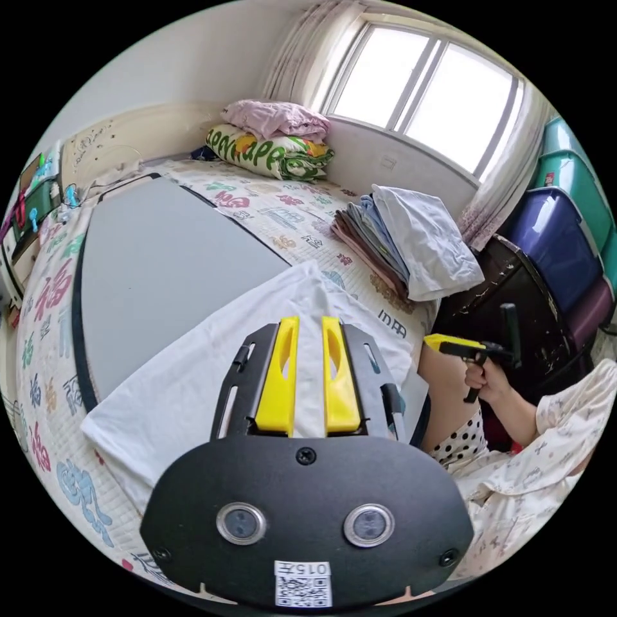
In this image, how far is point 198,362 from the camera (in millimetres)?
353

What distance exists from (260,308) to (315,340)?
173 mm

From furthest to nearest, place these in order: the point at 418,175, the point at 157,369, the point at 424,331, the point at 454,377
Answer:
the point at 418,175
the point at 424,331
the point at 454,377
the point at 157,369

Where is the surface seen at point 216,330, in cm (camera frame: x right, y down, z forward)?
(-22.8, 3.8, 40.9)

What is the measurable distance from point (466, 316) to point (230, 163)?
264.2cm

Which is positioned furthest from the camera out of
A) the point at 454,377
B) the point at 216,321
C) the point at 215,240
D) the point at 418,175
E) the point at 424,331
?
the point at 418,175

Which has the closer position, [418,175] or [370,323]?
[370,323]

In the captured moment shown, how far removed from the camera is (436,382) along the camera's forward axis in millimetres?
508

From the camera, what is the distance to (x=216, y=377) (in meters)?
0.350

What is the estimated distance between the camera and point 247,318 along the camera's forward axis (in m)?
0.452

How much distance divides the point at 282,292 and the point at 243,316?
5.60 inches

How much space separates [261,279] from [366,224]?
0.647 meters

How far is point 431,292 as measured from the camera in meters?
0.640

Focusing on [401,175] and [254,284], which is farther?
[401,175]

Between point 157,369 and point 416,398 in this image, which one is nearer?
point 157,369

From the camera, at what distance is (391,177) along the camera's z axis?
1.453 metres

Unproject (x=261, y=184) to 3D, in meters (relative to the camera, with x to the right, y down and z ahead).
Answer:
(-0.400, -1.066, 1.229)

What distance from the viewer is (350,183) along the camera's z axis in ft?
5.794

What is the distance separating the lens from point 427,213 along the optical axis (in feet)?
2.339

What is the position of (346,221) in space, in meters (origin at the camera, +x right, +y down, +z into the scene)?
(0.192, -0.499, 0.883)

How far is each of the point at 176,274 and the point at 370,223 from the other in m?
0.890

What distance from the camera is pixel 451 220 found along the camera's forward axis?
0.738 m

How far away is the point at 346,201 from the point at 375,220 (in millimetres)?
951
